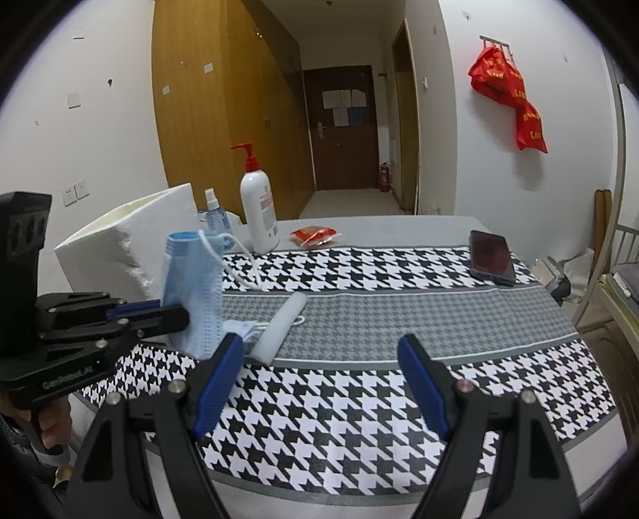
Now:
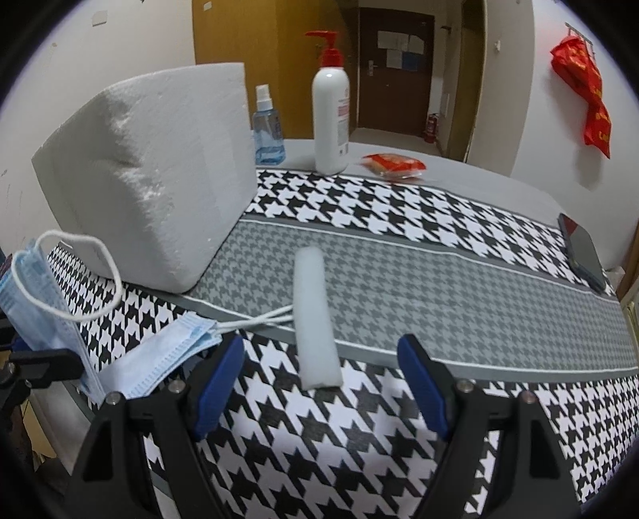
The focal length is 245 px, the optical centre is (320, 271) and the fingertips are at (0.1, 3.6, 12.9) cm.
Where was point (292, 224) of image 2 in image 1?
[235, 294]
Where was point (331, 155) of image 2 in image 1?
[262, 239]
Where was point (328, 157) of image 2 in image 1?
[260, 241]
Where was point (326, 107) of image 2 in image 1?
[251, 204]
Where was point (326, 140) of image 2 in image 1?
[256, 229]
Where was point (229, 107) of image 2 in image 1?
[185, 218]
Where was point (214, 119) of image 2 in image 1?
[176, 231]
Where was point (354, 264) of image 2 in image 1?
[272, 313]
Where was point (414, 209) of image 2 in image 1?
[322, 268]
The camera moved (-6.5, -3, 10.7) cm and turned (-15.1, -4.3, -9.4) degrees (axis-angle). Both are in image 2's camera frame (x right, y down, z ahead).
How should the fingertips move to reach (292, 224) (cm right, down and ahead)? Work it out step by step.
Same point in image 1: (235, 294)
Lens distortion: too large to triangulate
Depth ≈ 23.4 cm
Right of the camera = (x - centre x) × depth / focal length = (292 - 320) × 23.4 / 245 = -2.7 cm
Down from the camera = (y - centre y) × depth / focal length = (224 - 271) × 23.4 / 245 = -4.5 cm
Offset = (right, down, depth) - fingertips = (-2.7, -4.5, 23.4) - (0.1, 3.6, 12.9) = (-2.8, -8.1, 10.5) cm
Between the fingers? no
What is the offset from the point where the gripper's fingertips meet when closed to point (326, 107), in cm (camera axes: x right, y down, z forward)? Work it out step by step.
Same point in image 1: (251, 204)
Lens distortion: too large to triangulate
Depth ≈ 24.2 cm
Right of the camera ≈ 0.7 cm
Down from the camera ≈ -19.4 cm
Offset = (right, down, depth) - fingertips = (0.7, -19.4, 24.2) - (0.1, 3.6, 12.9) = (0.6, -23.0, 11.3) cm
Between the fingers? no
